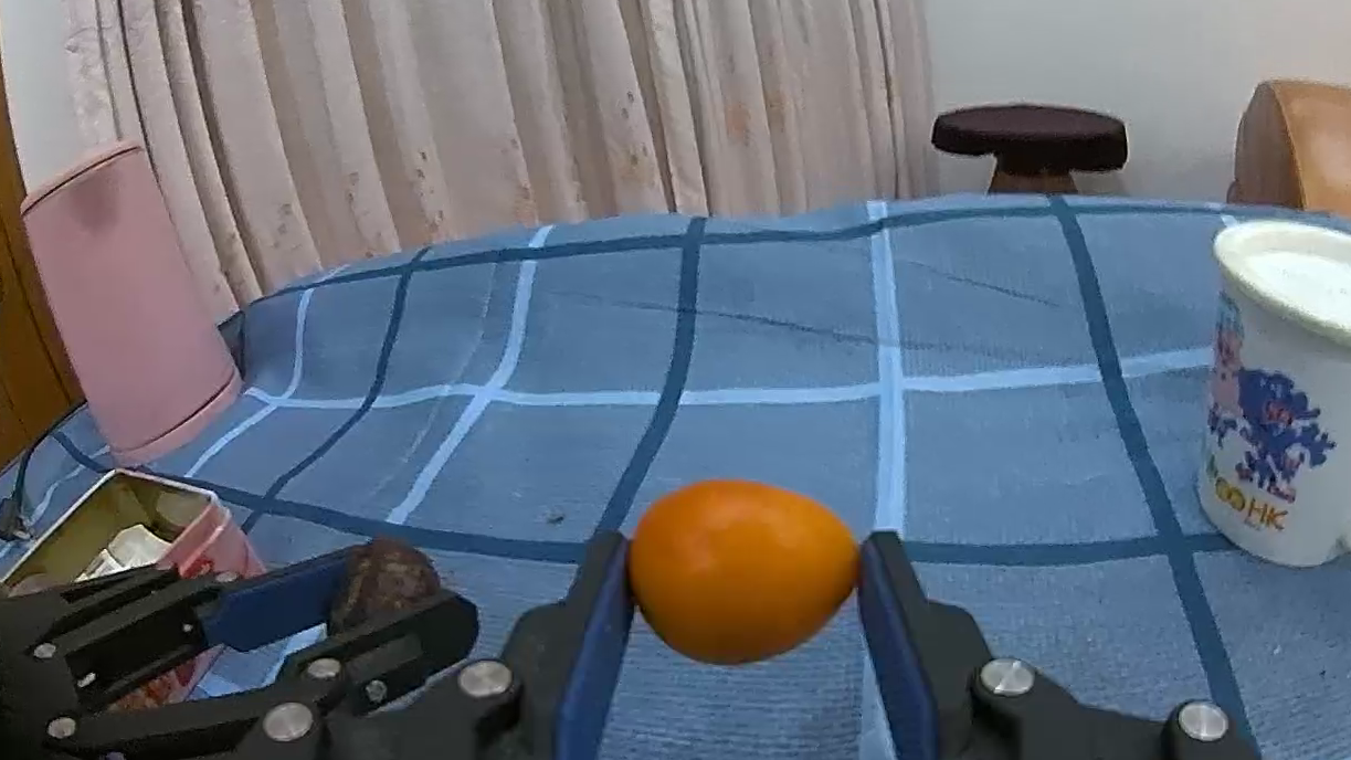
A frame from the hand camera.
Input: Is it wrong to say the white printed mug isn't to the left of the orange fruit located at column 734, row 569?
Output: no
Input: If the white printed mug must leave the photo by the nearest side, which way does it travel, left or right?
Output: right
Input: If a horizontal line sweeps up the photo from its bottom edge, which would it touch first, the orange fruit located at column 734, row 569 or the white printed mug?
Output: the orange fruit
